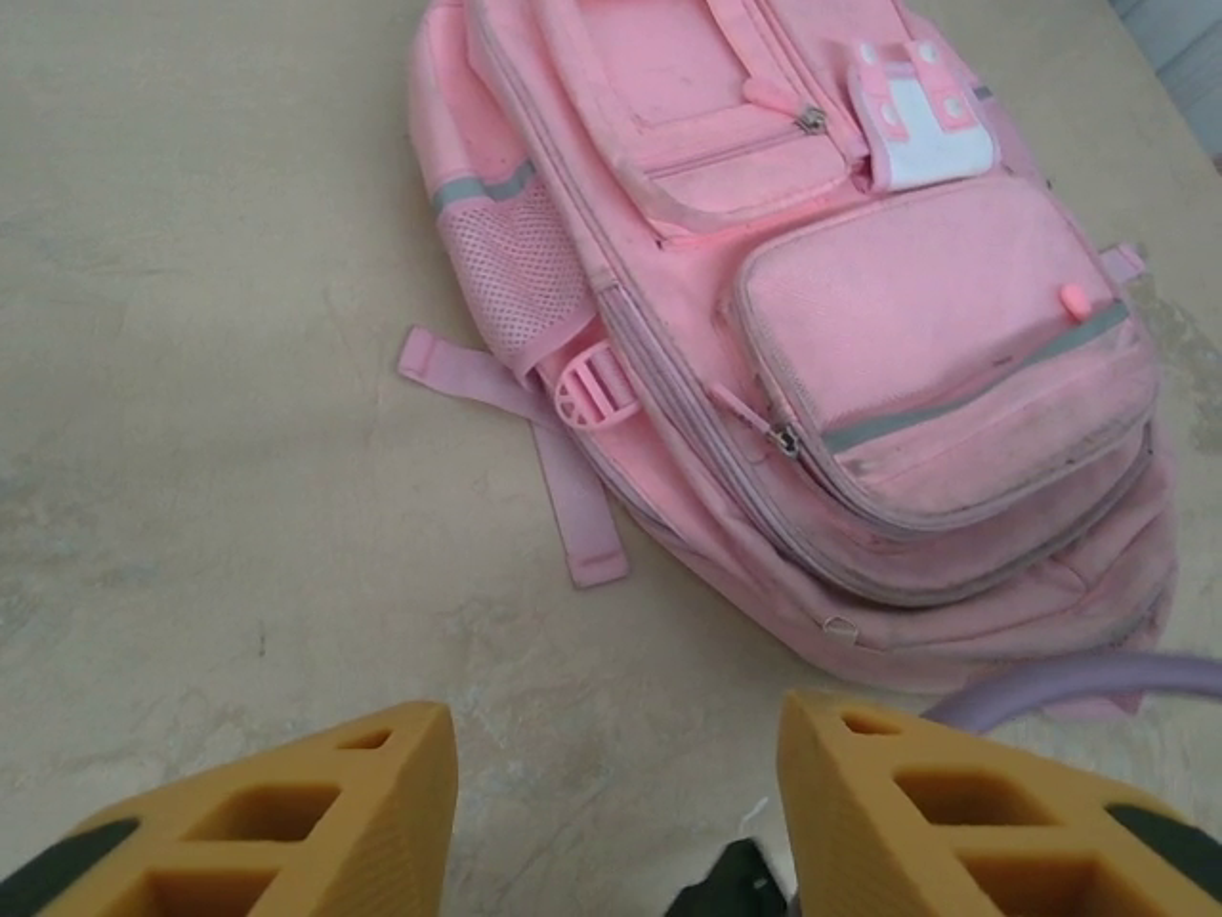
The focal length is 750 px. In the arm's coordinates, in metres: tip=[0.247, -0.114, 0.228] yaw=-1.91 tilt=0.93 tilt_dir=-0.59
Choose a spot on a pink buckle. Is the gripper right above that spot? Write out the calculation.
Pink buckle: pixel (596, 400)
Where the gripper would land: (436, 779)
Gap right in the image ≈ 0.047 m
Gap up in the image ≈ 0.147 m
Image right, in the arm's axes = (cos(yaw), sin(yaw)) = (cos(-1.91), sin(-1.91)) = (-0.333, -0.943)
Image up, in the arm's axes = (-sin(yaw), cos(yaw)) = (0.943, -0.333)
Move = gap right * image right + gap up * image up = 0.047 * (-0.333, -0.943) + 0.147 * (0.943, -0.333) = (0.123, -0.093) m
Target = tip + move = (0.247, -0.114) + (0.123, -0.093) = (0.370, -0.207) m
Length of the move = sqrt(0.123^2 + (-0.093)^2) = 0.154 m
Lined up (within 0.02 m)? 0.154 >= 0.02, so no
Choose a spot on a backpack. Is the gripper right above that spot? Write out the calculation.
Backpack: pixel (791, 304)
Where the gripper would land: (436, 779)
Gap right in the image ≈ 0.117 m
Gap up in the image ≈ 0.181 m
Image right, in the arm's axes = (cos(yaw), sin(yaw)) = (cos(-1.91), sin(-1.91)) = (-0.333, -0.943)
Image up, in the arm's axes = (-sin(yaw), cos(yaw)) = (0.943, -0.333)
Move = gap right * image right + gap up * image up = 0.117 * (-0.333, -0.943) + 0.181 * (0.943, -0.333) = (0.132, -0.171) m
Target = tip + move = (0.247, -0.114) + (0.132, -0.171) = (0.379, -0.285) m
Length of the move = sqrt(0.132^2 + (-0.171)^2) = 0.216 m
Lined up (within 0.02 m)? 0.216 >= 0.02, so no
